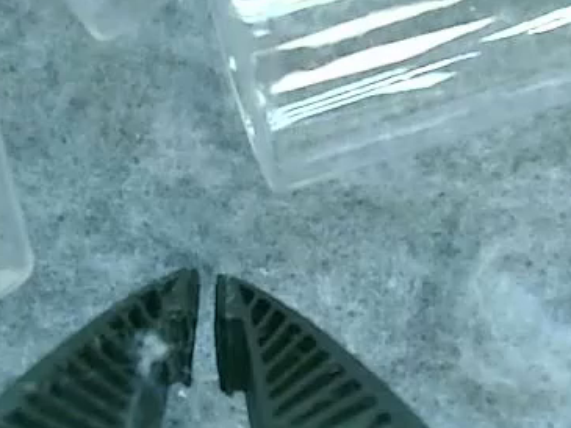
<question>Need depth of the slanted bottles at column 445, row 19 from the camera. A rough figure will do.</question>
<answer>14 cm</answer>
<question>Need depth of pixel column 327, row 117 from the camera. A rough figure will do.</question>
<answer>14 cm</answer>
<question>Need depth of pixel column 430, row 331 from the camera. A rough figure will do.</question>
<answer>14 cm</answer>
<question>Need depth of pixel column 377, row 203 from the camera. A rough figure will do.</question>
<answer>14 cm</answer>
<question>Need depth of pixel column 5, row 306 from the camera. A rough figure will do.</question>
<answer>13 cm</answer>
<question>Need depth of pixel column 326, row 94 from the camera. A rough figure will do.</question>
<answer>14 cm</answer>
